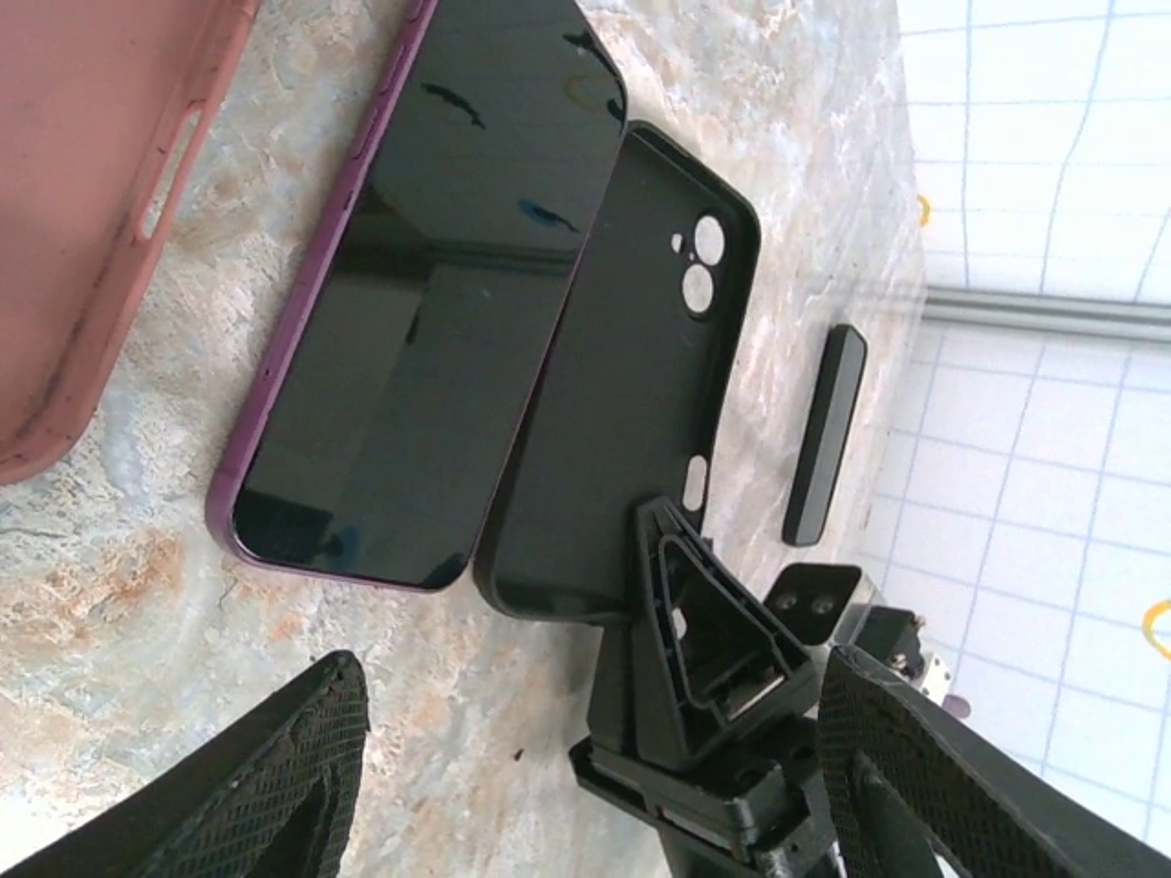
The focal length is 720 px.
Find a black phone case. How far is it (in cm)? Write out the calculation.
Position in the image: (613, 385)
Endpoints: (552, 618), (711, 172)
Apparent size = sqrt((711 - 552)^2 + (618 - 172)^2) = 473 px
Real size: about 15.6 cm
Depth = focal length * real size / apparent size = 720 * 15.6 / 473 = 23.7 cm
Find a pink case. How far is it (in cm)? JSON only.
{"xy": [92, 222], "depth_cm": 10.3}
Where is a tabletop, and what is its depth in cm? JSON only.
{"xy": [110, 586], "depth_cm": 11.9}
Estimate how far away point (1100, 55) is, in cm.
46.4
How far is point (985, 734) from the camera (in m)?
0.697
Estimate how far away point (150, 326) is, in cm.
11.6
